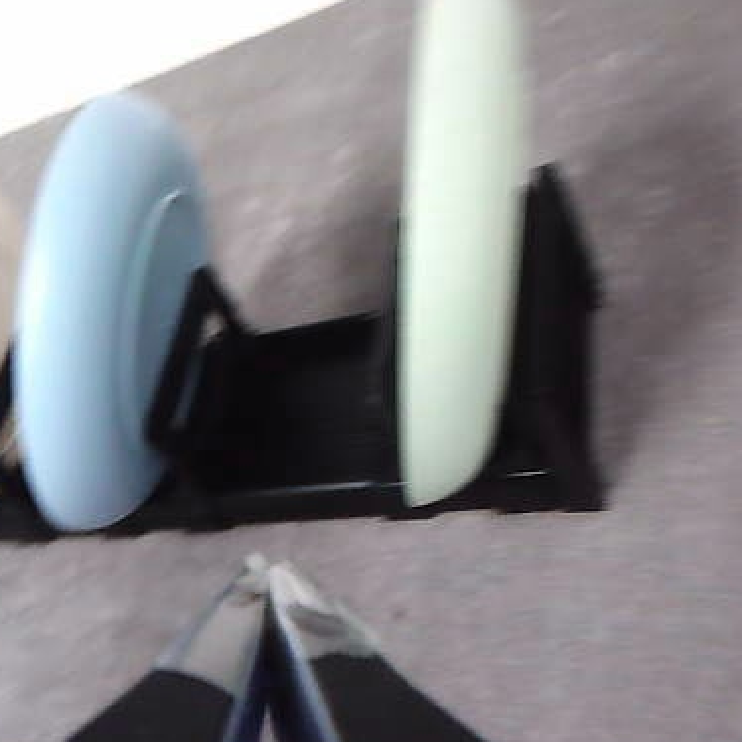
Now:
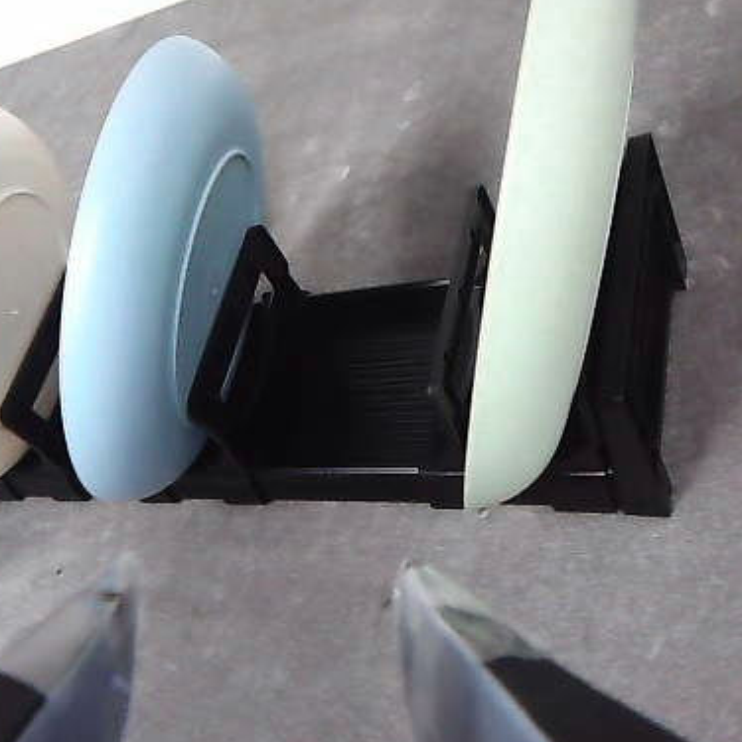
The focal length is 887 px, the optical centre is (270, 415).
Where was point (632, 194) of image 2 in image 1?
[545, 216]
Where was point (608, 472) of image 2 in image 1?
[543, 471]
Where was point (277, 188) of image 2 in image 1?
[224, 242]
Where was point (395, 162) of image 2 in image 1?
[334, 211]
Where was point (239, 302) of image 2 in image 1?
[189, 336]
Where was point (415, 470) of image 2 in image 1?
[365, 485]
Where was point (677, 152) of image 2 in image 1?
[587, 188]
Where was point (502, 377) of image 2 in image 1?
[433, 368]
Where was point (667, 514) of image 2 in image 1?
[603, 508]
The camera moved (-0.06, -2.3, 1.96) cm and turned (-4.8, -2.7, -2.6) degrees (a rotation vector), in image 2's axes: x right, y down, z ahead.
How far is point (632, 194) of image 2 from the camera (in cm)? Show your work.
In image 1: (545, 216)
Lens distortion: small
Without the rotation = (545, 216) rotated by (4.8, 2.7, 2.6) degrees = (609, 147)
Shift in y = 147 - 194 = -47 px
Pixels from centre = 147 - 415 = -268 px
Depth = (focal length * move down - pixels from centre * move ahead) / shift = (887 * (-2.3) - (-268) * 1.96) / (-47) = (-2040.1 - (-525.28)) / (-47) = -1514.82 / (-47) = 32.2 cm
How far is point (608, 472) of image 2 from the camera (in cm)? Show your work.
In image 1: (543, 471)
Lens distortion: small
Without the rotation = (543, 471) rotated by (4.8, 2.7, 2.6) degrees = (588, 410)
Shift in y = 410 - 472 = -62 px
Pixels from centre = 410 - 415 = -5 px
Depth = (focal length * move down - pixels from centre * move ahead) / shift = (887 * (-2.3) - (-5) * 1.96) / (-62) = (-2040.1 - (-9.8)) / (-62) = -2030.3 / (-62) = 32.7 cm
